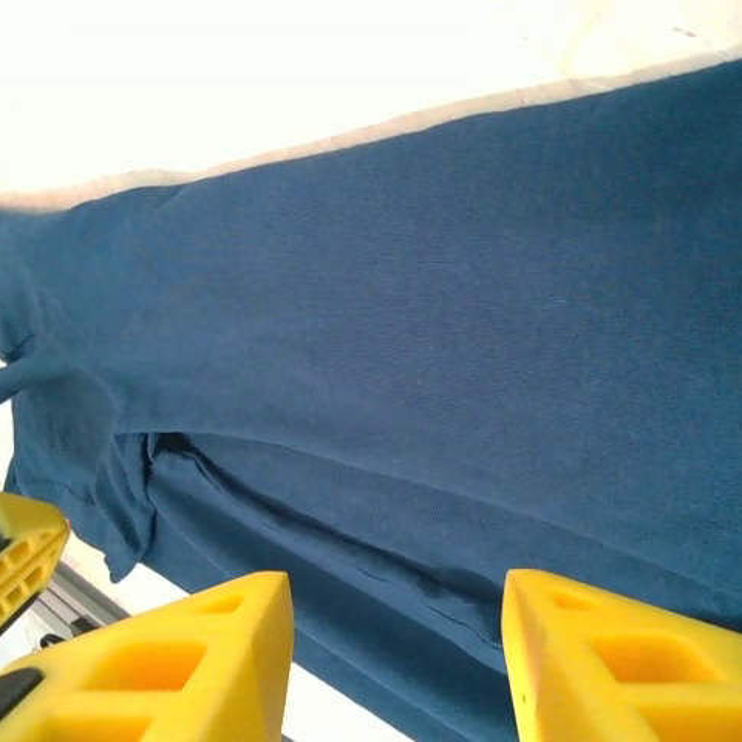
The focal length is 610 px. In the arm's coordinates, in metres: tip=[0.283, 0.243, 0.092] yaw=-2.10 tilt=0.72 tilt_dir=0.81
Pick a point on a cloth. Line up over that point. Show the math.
Cloth: at (569, 339)
Where the gripper would land: (603, 435)
Offset right in the picture ≈ -0.011 m
Offset up in the picture ≈ 0.023 m
Picture right, in the arm's axes = (cos(yaw), sin(yaw)) = (cos(-2.10), sin(-2.10)) = (-0.505, -0.863)
Picture up, in the arm's axes = (-sin(yaw), cos(yaw)) = (0.863, -0.505)
Move = offset right * picture right + offset up * picture up = -0.011 * (-0.505, -0.863) + 0.023 * (0.863, -0.505) = (0.025, -0.002) m
Target = tip + move = (0.283, 0.243) + (0.025, -0.002) = (0.308, 0.241) m
Length of the move = sqrt(0.025^2 + (-0.002)^2) = 0.025 m
Lined up already (within 0.02 m)? 0.025 >= 0.02, so no
